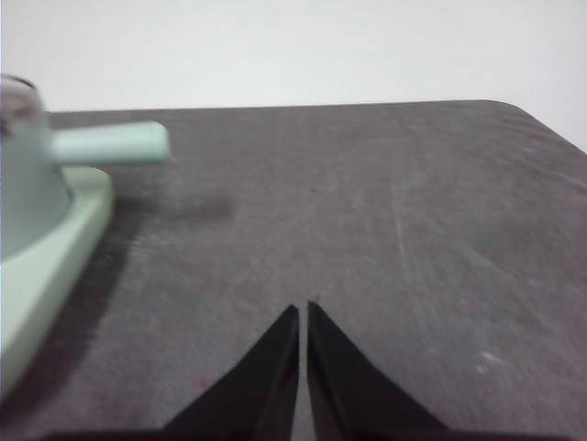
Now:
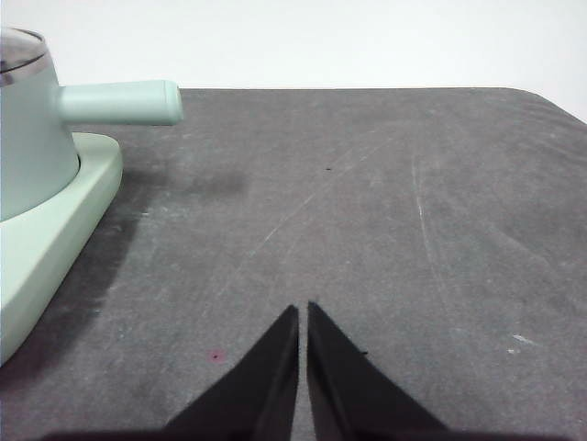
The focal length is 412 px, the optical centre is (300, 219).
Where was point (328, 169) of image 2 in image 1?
[313, 190]
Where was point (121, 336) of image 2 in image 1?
[113, 368]
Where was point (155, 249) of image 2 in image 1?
[145, 278]
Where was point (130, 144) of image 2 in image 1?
[121, 171]
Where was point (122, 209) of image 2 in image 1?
[113, 238]
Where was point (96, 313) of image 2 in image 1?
[89, 346]
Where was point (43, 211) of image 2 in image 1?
[37, 250]
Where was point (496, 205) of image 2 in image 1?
[471, 223]
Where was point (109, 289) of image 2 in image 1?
[101, 321]
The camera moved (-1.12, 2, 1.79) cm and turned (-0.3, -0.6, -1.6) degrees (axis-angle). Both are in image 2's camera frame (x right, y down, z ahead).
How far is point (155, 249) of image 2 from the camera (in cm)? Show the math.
Match in image 1: (145, 278)
Lens distortion: small
With the camera's turn undone = (145, 278) rotated by (0.3, 0.6, 1.6) degrees = (148, 271)
Disparity in y = 271 - 249 = 22 px
Pixels from centre = 271 - 219 = 52 px
Depth = (focal length · move down - pixels from centre · move ahead) / disparity = (412 · 2 - 52 · 1.79) / 22 = (824 - 93.08) / 22 = 730.92 / 22 = 33.2 cm
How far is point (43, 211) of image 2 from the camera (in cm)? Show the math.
Match in image 1: (37, 250)
Lens distortion: small
With the camera's turn undone = (37, 250) rotated by (0.3, 0.6, 1.6) degrees = (42, 240)
Disparity in y = 240 - 211 = 29 px
Pixels from centre = 240 - 219 = 21 px
Depth = (focal length · move down - pixels from centre · move ahead) / disparity = (412 · 2 - 21 · 1.79) / 29 = (824 - 37.59) / 29 = 786.41 / 29 = 27.1 cm
